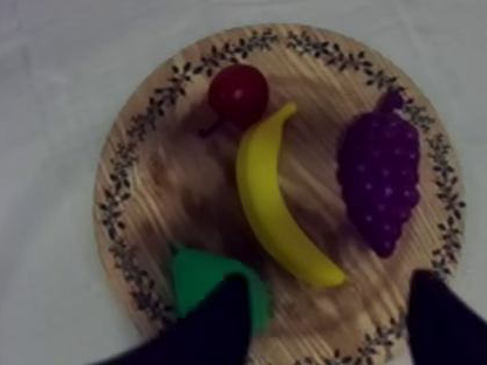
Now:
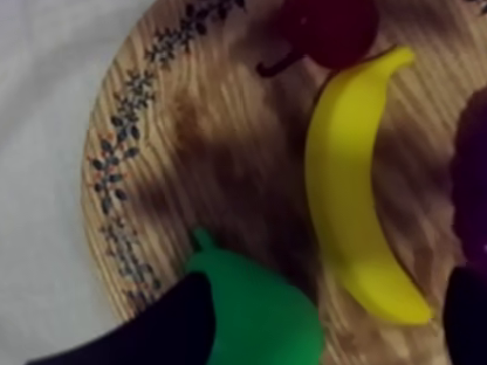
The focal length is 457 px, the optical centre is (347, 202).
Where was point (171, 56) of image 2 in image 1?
[144, 132]
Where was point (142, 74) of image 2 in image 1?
[126, 145]
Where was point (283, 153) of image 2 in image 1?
[224, 184]
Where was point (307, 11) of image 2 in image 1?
[223, 89]
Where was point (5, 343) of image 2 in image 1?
[38, 356]
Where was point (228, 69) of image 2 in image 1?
[181, 136]
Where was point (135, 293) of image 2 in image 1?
[137, 292]
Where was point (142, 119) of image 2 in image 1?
[130, 174]
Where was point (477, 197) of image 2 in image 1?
[353, 186]
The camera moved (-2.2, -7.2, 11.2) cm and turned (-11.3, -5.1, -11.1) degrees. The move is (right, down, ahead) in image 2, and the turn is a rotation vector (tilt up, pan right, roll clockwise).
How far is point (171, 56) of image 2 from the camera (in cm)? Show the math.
Same point in image 1: (144, 132)
Lens distortion: too large to triangulate
Depth by eye ≈ 20.9 cm
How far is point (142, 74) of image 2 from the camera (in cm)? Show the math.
Same point in image 1: (126, 145)
Lens distortion: too large to triangulate
Depth by eye ≈ 20.6 cm
